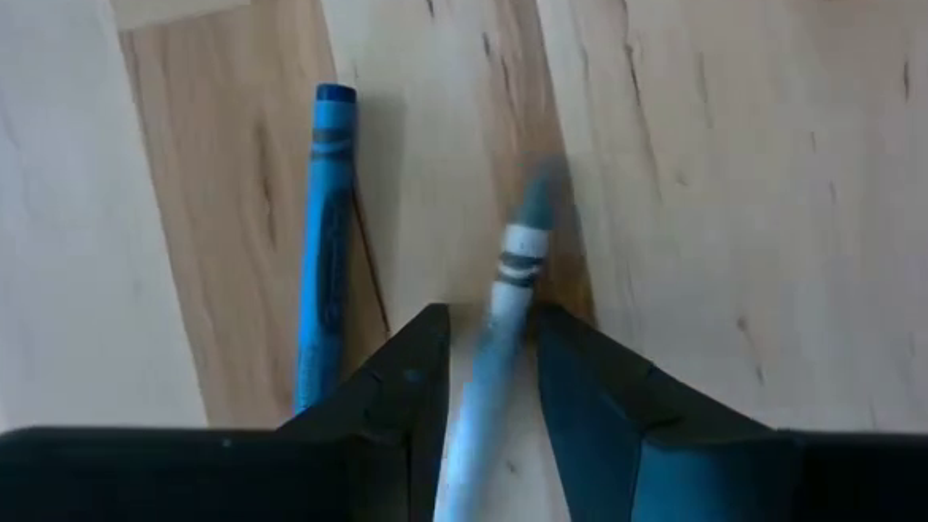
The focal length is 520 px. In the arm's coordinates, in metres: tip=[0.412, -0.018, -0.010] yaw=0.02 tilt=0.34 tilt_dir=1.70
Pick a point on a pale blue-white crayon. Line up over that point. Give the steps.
Pale blue-white crayon: at (514, 261)
Going straight down, the gripper lands at: (498, 330)
Gap right in the picture ≈ 0.003 m
Gap up in the picture ≈ 0.015 m
Picture right, in the arm's axes = (cos(yaw), sin(yaw)) = (cos(0.02), sin(0.02)) = (1.000, 0.020)
Picture up, in the arm's axes = (-sin(yaw), cos(yaw)) = (-0.020, 1.000)
Move = gap right * picture right + gap up * picture up = 0.003 * (1.000, 0.020) + 0.015 * (-0.020, 1.000) = (0.003, 0.015) m
New position = tip + move = (0.412, -0.018) + (0.003, 0.015) = (0.415, -0.003) m
Length of the move = sqrt(0.003^2 + 0.015^2) = 0.015 m
Lined up to begin with (within 0.02 m)? 0.015 < 0.02, so yes
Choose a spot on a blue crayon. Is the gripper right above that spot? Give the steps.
Blue crayon: at (325, 253)
Going straight down, the gripper lands at: (498, 330)
Gap right in the picture ≈ -0.033 m
Gap up in the picture ≈ 0.017 m
Picture right, in the arm's axes = (cos(yaw), sin(yaw)) = (cos(0.02), sin(0.02)) = (1.000, 0.020)
Picture up, in the arm's axes = (-sin(yaw), cos(yaw)) = (-0.020, 1.000)
Move = gap right * picture right + gap up * picture up = -0.033 * (1.000, 0.020) + 0.017 * (-0.020, 1.000) = (-0.033, 0.016) m
New position = tip + move = (0.412, -0.018) + (-0.033, 0.016) = (0.379, -0.002) m
Length of the move = sqrt((-0.033)^2 + 0.016^2) = 0.037 m
Lined up (within 0.02 m)? 0.037 >= 0.02, so no
